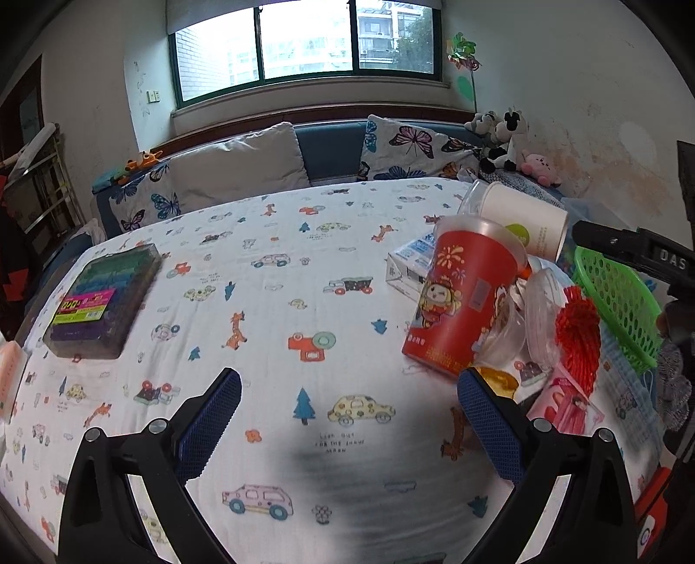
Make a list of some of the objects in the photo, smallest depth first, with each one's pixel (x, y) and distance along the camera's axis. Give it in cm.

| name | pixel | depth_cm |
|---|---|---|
| red paper cup | [476, 260] | 18.2 |
| white paper cup | [541, 226] | 18.5 |
| clear plastic container | [506, 337] | 20.2 |
| clear plastic container | [544, 297] | 21.7 |
| clear plastic container | [472, 204] | 23.9 |
| white box | [408, 266] | 26.7 |
| pink plush toy | [538, 167] | 89.1 |
| butterfly print pillow | [152, 198] | 96.1 |
| white pillow | [269, 160] | 99.5 |
| white pillow | [392, 149] | 105.5 |

